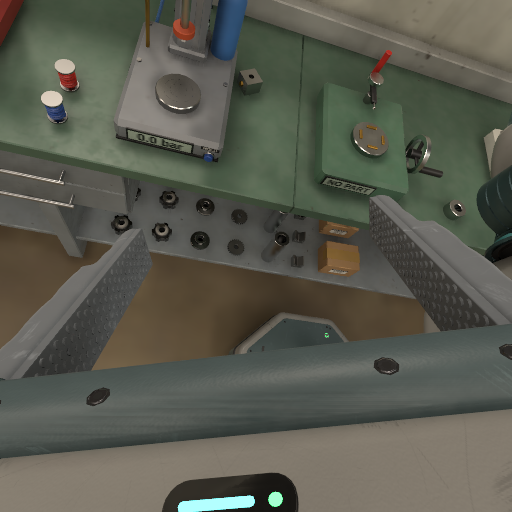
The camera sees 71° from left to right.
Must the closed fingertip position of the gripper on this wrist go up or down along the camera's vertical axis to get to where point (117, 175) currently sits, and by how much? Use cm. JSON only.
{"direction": "up", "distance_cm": 18.4}

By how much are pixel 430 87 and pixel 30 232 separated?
5.595 feet

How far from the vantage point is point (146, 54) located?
0.911 metres

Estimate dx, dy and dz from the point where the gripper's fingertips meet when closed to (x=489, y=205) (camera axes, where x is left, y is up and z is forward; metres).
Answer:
(-0.360, 0.064, 0.345)

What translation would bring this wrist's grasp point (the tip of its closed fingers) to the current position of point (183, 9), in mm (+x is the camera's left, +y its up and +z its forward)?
(138, 454, 474)

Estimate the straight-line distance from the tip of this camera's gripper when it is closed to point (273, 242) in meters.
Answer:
1.239

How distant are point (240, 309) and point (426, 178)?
3.200ft

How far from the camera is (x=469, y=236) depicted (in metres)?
1.072

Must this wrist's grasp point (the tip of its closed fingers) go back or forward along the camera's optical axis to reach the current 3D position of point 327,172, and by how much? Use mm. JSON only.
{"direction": "forward", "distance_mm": 722}

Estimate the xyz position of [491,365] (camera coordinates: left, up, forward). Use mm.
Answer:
(-44, -20, 67)

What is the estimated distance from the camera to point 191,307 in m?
1.641

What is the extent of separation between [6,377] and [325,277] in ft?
5.270

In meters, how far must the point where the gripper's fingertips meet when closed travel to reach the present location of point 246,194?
0.723

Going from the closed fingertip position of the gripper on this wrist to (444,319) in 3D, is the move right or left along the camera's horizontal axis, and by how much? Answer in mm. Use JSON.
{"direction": "right", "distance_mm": 64}

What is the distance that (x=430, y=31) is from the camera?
3.894 ft

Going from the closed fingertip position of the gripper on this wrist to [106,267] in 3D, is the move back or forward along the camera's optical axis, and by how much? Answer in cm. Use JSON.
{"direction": "back", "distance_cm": 4.6}

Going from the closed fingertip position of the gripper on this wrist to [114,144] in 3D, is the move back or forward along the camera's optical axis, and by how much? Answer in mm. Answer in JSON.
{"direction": "forward", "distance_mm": 658}

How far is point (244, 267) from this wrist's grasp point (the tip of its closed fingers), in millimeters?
1367

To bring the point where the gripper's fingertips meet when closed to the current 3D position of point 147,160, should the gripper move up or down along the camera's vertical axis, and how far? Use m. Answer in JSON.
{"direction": "up", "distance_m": 0.219}

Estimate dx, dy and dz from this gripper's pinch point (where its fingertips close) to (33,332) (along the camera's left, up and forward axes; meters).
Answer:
(0.075, -0.039, -0.088)
